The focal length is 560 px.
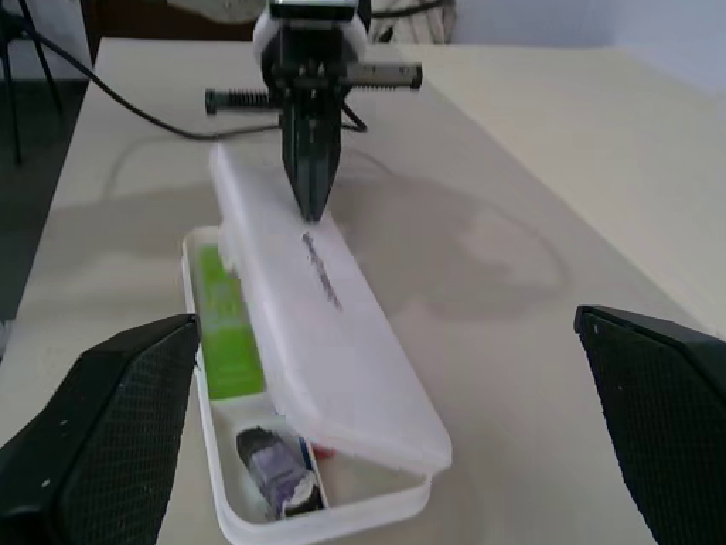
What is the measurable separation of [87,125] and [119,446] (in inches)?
17.95

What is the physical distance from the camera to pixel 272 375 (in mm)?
209

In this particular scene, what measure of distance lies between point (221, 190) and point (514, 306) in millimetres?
179

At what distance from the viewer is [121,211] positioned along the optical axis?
1.195 feet

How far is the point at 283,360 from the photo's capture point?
0.208m

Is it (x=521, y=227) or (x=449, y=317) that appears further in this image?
(x=521, y=227)

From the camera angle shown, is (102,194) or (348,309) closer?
(348,309)

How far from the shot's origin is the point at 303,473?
0.208 meters

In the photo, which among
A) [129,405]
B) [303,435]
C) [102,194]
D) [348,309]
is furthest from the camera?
[102,194]

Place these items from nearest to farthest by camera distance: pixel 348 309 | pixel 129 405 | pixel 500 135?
pixel 129 405
pixel 348 309
pixel 500 135

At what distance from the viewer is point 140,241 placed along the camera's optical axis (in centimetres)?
34.3

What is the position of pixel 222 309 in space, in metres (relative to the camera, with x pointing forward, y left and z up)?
(0.269, 0.068, -0.018)

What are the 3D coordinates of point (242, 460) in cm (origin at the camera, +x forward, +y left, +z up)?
(22.1, 4.8, -7.6)

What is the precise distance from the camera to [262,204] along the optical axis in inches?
11.42

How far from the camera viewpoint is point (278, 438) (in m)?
0.223

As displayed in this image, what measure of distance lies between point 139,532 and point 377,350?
178 mm

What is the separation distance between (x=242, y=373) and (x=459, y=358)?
11.2cm

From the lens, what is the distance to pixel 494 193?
1.449 ft

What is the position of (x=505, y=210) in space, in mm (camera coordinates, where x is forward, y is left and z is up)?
(424, -107, 47)

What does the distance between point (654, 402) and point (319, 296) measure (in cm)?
18.5

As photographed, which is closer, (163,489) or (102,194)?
(163,489)

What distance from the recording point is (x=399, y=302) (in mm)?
320

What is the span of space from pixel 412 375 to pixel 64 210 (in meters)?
0.260
